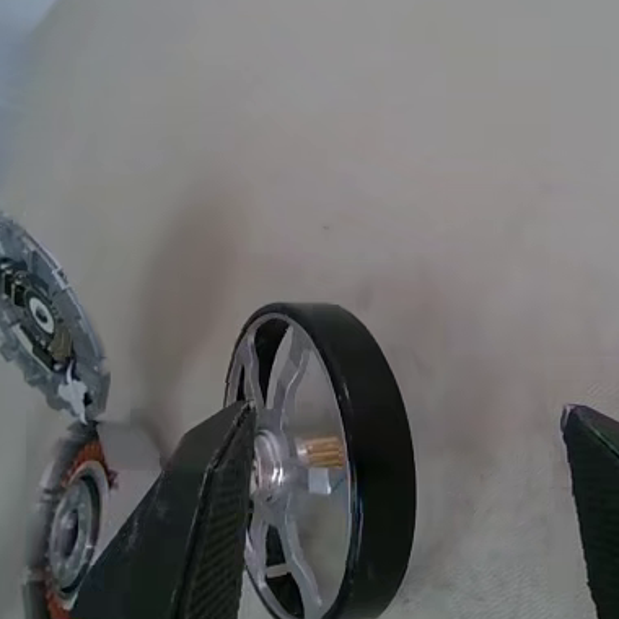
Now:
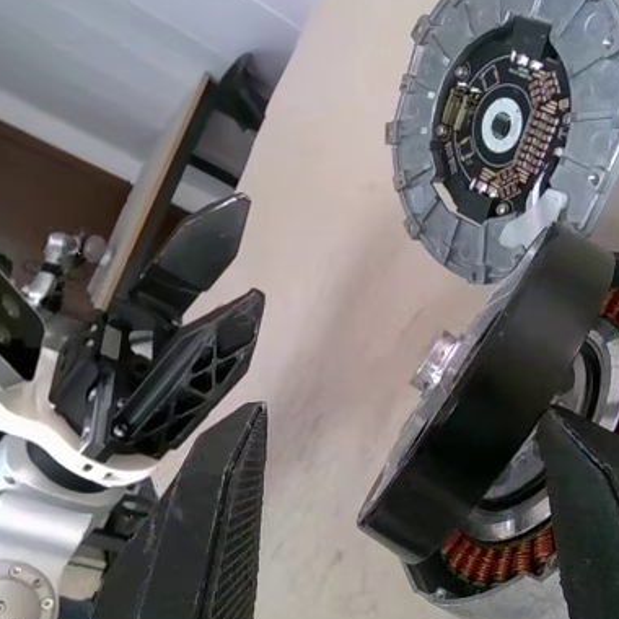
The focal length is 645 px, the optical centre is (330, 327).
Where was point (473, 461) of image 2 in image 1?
moved
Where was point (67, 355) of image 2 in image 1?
out of view
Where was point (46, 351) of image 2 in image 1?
out of view
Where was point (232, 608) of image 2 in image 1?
on the gripper
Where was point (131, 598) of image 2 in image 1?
on the gripper
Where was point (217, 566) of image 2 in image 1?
on the gripper
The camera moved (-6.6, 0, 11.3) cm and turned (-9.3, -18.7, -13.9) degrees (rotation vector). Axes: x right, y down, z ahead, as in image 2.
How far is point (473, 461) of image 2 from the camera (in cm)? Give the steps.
Same point in image 1: it moved, so can't triangulate
Depth by eye ≈ 10.7 cm
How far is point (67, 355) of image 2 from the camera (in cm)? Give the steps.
Same point in image 1: out of view, so can't triangulate
Depth by eye ≈ 24.2 cm
